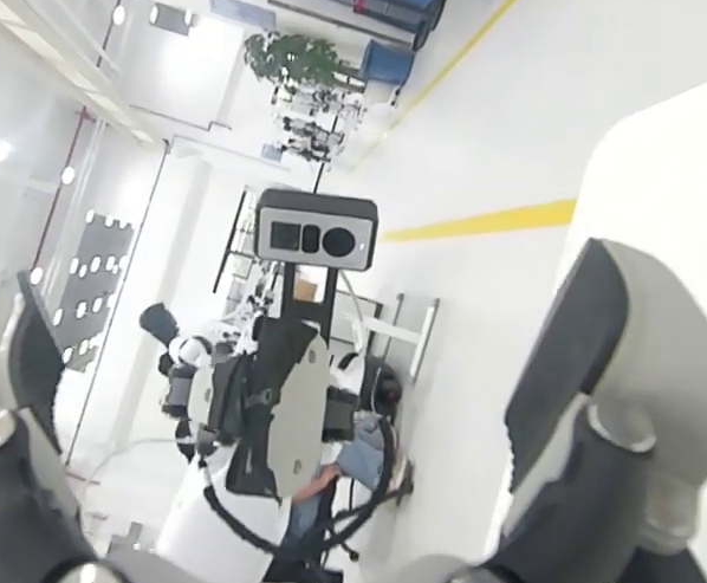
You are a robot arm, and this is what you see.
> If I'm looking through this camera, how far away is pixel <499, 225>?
About 8.1 ft.
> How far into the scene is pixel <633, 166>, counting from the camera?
About 1.7 ft.
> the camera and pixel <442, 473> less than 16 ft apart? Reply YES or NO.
YES.
